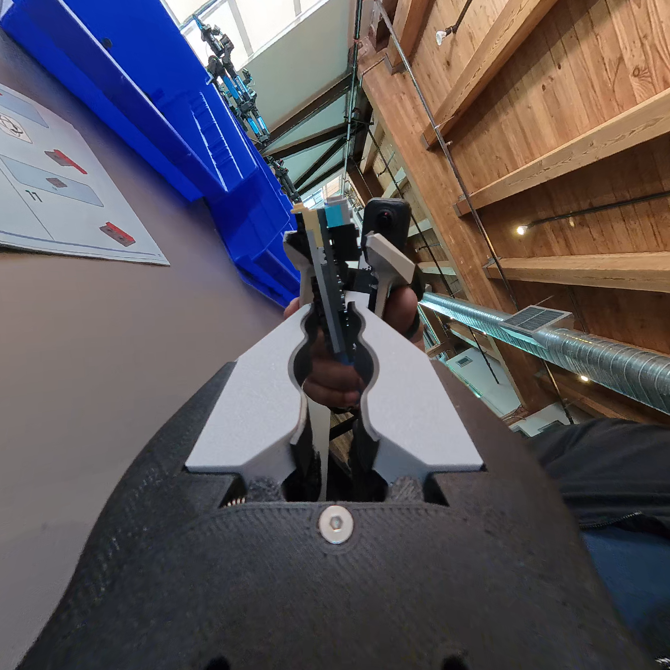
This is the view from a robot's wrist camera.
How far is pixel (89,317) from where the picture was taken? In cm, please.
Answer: 15.0 cm
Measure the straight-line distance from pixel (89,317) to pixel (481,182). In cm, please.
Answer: 521.2 cm
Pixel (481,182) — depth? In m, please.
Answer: 4.221 m
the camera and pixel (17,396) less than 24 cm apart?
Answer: yes
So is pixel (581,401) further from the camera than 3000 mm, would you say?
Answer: yes
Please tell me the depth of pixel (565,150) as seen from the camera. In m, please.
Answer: 2.483 m
